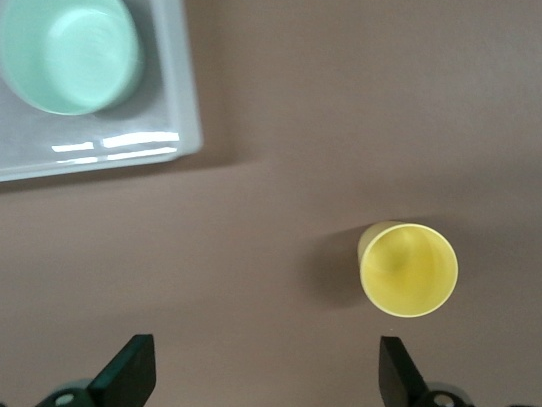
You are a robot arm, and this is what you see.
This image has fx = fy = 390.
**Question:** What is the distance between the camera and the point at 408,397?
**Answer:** 4.3 inches

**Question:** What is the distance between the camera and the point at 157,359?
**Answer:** 16.1 inches

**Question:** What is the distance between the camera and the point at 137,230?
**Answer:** 15.6 inches

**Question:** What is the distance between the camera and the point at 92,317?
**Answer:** 16.2 inches

